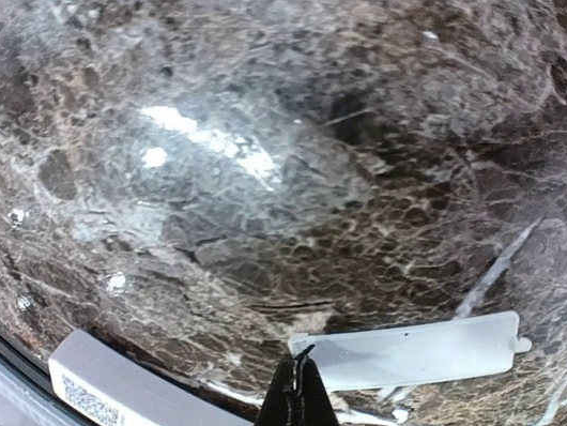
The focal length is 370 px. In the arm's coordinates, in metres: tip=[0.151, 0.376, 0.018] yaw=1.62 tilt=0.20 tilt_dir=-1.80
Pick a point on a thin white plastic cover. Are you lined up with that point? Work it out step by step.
Thin white plastic cover: pixel (472, 347)
Going straight down, the gripper lands at: (300, 357)
Gap right in the picture ≈ 0.048 m
Gap up in the picture ≈ 0.010 m
Picture right, in the arm's axes = (cos(yaw), sin(yaw)) = (cos(1.62), sin(1.62)) = (-0.049, 0.999)
Picture up, in the arm's axes = (-sin(yaw), cos(yaw)) = (-0.999, -0.049)
Move = gap right · picture right + gap up · picture up = 0.048 · (-0.049, 0.999) + 0.010 · (-0.999, -0.049) = (-0.012, 0.047) m
Goal = tip + move = (0.151, 0.376) + (-0.012, 0.047) = (0.139, 0.423) m
Distance to move = √((-0.012)² + 0.047²) = 0.049 m
Lined up (within 0.02 m)? 0.049 ≥ 0.02, so no
